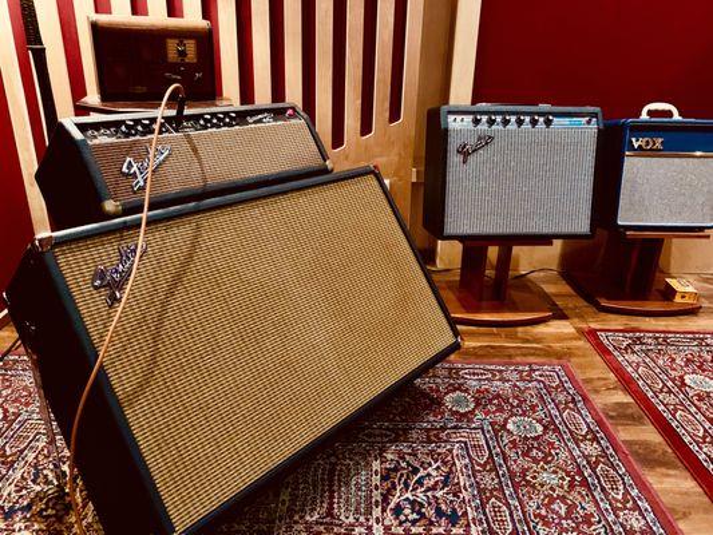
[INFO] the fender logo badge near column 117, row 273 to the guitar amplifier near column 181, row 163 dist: 0.38 m
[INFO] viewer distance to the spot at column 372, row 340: 1.86 m
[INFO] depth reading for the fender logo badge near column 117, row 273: 1.48 m
